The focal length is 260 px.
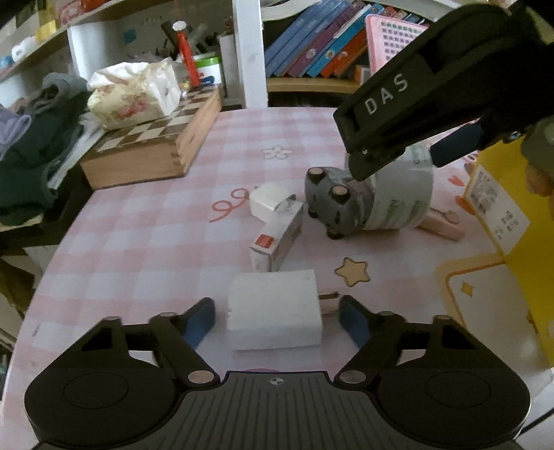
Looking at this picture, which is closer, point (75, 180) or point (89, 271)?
point (89, 271)

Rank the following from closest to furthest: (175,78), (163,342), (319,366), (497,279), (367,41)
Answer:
(163,342) → (319,366) → (497,279) → (175,78) → (367,41)

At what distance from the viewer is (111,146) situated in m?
0.245

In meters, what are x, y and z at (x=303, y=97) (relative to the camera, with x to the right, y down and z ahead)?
(0.049, -0.274, 0.447)

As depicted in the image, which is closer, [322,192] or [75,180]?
[322,192]

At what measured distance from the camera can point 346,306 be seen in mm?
122

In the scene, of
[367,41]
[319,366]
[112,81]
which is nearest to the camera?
[319,366]

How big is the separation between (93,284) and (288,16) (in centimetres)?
48.0

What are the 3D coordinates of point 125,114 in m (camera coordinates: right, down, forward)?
(-0.195, -0.157, 0.259)

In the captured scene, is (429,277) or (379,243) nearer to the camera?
(429,277)

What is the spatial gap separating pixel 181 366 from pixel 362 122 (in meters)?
0.096

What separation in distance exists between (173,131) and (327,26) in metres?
0.371

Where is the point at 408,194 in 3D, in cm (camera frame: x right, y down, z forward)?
(8.3, -2.8, 14.8)

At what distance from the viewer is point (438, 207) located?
0.697 feet

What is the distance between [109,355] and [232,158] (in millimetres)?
258

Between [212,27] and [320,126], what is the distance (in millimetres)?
445

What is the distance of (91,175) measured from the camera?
248mm

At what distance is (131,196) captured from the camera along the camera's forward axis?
0.247 meters

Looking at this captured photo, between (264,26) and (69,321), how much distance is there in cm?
53.5

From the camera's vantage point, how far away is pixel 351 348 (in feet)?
0.440

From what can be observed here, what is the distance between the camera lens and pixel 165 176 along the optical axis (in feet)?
0.851

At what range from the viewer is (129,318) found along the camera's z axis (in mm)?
149

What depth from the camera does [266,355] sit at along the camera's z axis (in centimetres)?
13.4
